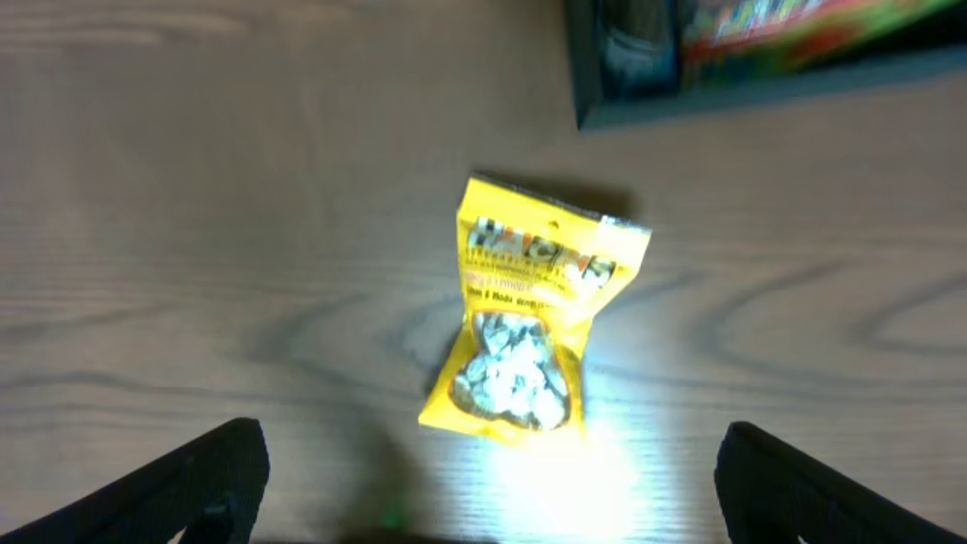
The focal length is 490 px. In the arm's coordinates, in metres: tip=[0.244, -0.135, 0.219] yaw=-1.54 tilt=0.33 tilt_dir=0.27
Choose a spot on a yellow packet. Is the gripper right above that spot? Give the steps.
Yellow packet: pixel (552, 256)
Where the gripper would land: (511, 289)
Offset right in the picture ~ 0.023 m
Offset up in the picture ~ 0.017 m
Picture right, in the arm's axes = (cos(yaw), sin(yaw)) = (cos(-1.54), sin(-1.54)) = (0.031, -1.000)
Picture up, in the arm's axes = (-sin(yaw), cos(yaw)) = (1.000, 0.031)
Move = offset right * picture right + offset up * picture up = 0.023 * (0.031, -1.000) + 0.017 * (1.000, 0.031) = (0.018, -0.022) m
New position = tip + move = (0.244, -0.135) + (0.018, -0.022) = (0.262, -0.157) m
Length of the move = sqrt(0.018**2 + (-0.022)**2) = 0.028 m
Lined up (within 0.02 m)? 0.028 >= 0.02, so no
